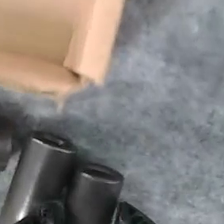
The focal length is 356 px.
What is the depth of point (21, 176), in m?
0.12
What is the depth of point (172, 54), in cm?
12.0
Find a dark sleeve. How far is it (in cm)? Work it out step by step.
Pixel: (91, 205)
Edge pixels: (68, 211), (111, 223)
Size in the image = sqrt((111 - 68)^2 + (223 - 211)^2) = 45 px
Actual size: about 1.5 cm
Distance from the camera = focal length * actual size / size in the image = 356 * 1.5 / 45 = 11.9 cm
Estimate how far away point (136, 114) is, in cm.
12.5
